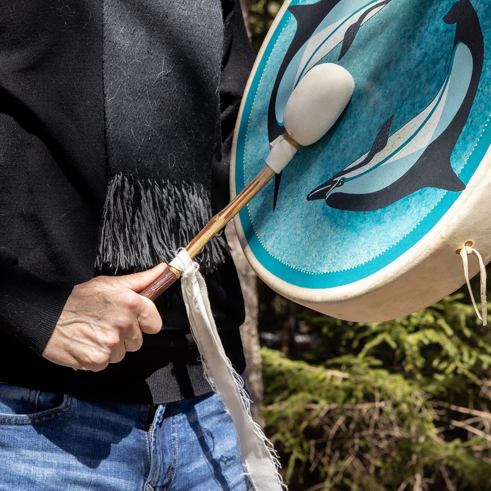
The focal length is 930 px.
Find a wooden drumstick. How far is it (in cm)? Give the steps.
Location: (300, 132)
Opposite edges: (152, 299), (346, 71)
Apparent span = √((346 − 152)² + (299 − 71)²) = 299 px
Physical span ≈ 27.0 cm
Depth = focal length × physical span / apparent span = 930 × 27.0 / 299 = 84.0 cm
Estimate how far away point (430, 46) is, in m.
0.789
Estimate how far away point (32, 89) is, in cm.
78.6
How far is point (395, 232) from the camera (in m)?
0.749
